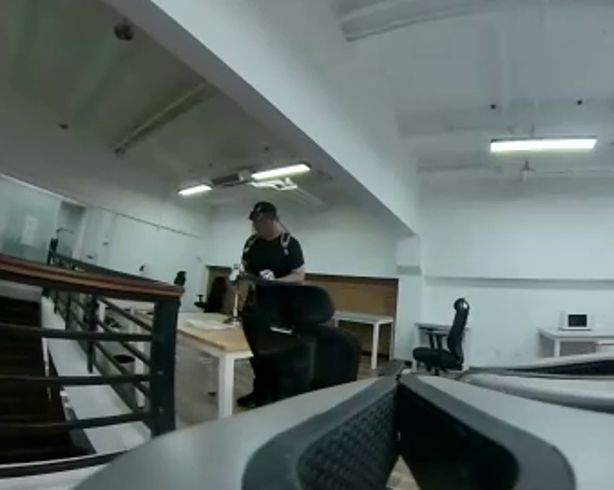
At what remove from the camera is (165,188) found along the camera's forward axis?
19.224ft

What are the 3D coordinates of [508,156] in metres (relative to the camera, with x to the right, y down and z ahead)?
(2.634, -1.235, 2.910)

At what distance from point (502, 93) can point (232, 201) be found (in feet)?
18.214

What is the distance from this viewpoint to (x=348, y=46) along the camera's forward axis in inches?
86.14

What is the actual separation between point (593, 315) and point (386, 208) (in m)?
3.272

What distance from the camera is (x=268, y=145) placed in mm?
4288

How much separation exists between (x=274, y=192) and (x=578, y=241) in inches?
208.94

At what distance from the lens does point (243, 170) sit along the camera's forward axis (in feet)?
14.810

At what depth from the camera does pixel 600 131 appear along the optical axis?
5.917 ft

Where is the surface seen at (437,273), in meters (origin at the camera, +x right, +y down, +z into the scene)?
(1.884, 0.443, 3.683)

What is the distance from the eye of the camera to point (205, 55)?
129.7cm

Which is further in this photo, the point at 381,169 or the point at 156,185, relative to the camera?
the point at 156,185

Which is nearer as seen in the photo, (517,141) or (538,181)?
(517,141)

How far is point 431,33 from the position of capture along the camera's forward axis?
1859mm

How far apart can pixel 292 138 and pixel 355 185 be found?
2.903 feet

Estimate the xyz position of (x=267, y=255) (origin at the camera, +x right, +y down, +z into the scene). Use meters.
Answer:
(-0.312, 0.085, 2.205)

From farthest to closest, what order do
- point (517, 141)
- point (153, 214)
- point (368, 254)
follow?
point (153, 214) > point (368, 254) > point (517, 141)

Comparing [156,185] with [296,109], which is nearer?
[296,109]

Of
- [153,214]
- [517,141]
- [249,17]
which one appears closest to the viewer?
[249,17]

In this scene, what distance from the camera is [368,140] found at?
2588 mm

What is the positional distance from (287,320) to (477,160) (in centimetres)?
366.6

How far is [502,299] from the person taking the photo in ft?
10.267

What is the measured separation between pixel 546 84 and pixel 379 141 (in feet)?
6.224
